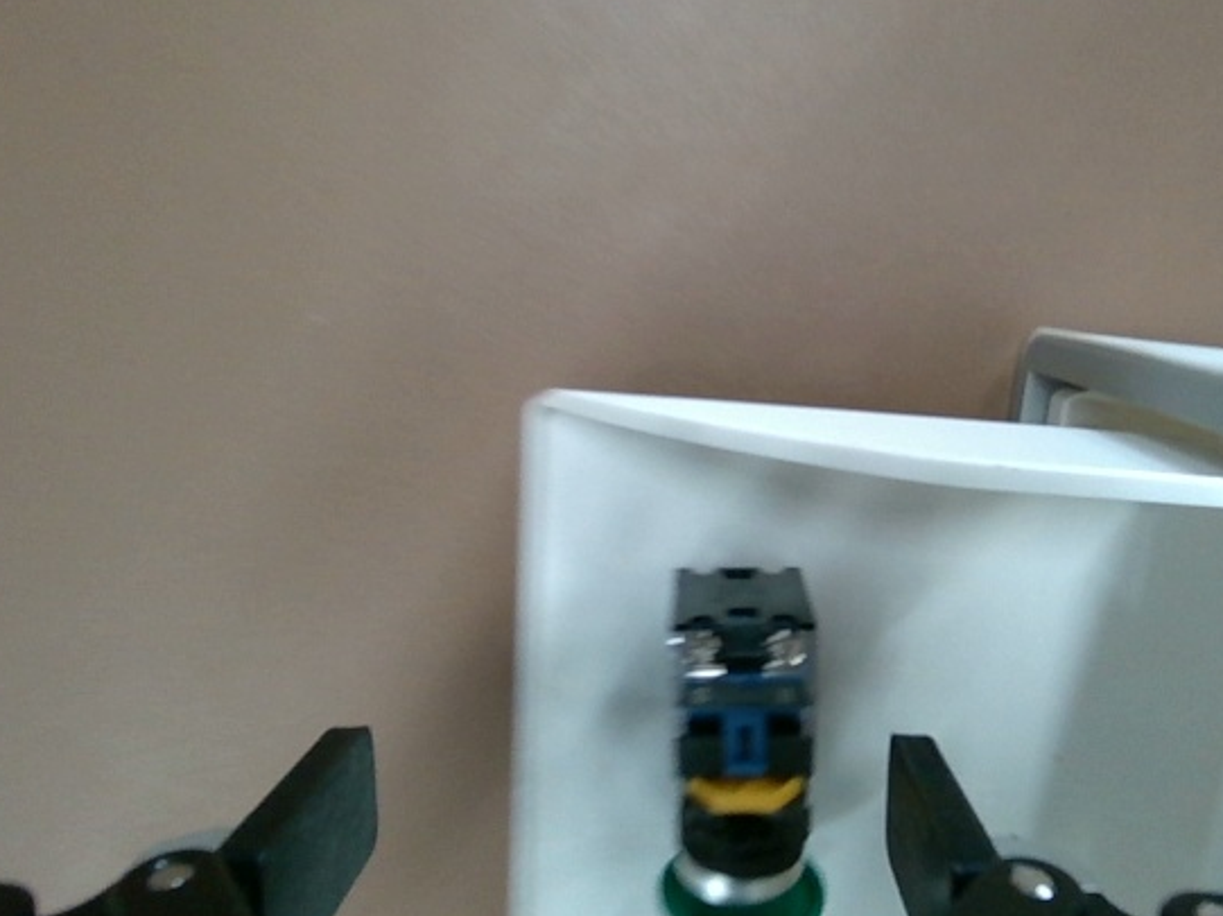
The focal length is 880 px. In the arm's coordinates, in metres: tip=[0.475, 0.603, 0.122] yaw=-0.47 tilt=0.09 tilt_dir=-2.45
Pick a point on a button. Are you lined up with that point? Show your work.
Button: pixel (740, 752)
Spot straight below the gripper: (660, 628)
Offset right in the image: about 0.019 m
Offset up in the image: about -0.013 m
Image right, in the arm's axes = (cos(yaw), sin(yaw)) = (cos(-0.47), sin(-0.47)) = (0.892, -0.453)
Image up, in the arm's axes = (-sin(yaw), cos(yaw)) = (0.453, 0.892)
Move = offset right * image right + offset up * image up = 0.019 * (0.892, -0.453) + (-0.013) * (0.453, 0.892) = (0.011, -0.020) m
New position = tip + move = (0.475, 0.603) + (0.011, -0.020) = (0.486, 0.583) m
Distance to move = sqrt(0.011^2 + (-0.020)^2) = 0.023 m
Lined up (within 0.02 m)? 0.023 >= 0.02, so no
